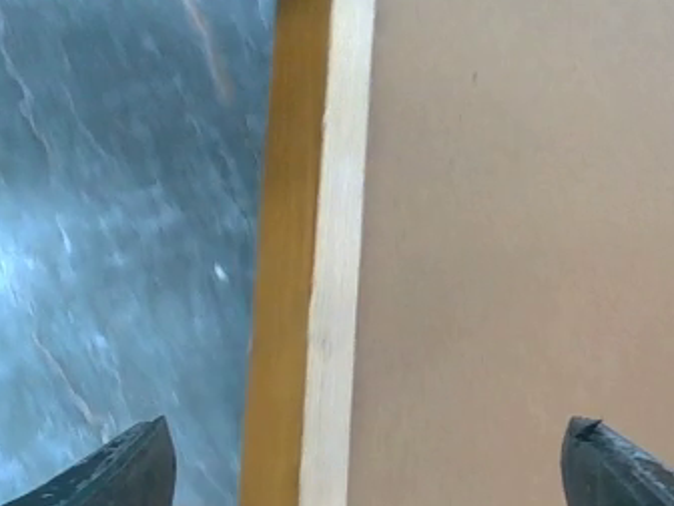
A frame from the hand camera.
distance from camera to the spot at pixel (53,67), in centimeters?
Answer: 39.1 cm
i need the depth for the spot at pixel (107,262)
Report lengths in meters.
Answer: 0.377 m
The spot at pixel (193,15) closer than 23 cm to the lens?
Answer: No
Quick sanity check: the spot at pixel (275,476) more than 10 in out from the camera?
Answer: No
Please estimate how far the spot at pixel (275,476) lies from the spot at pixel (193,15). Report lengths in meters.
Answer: 0.284 m
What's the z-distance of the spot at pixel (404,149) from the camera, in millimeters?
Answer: 224 mm
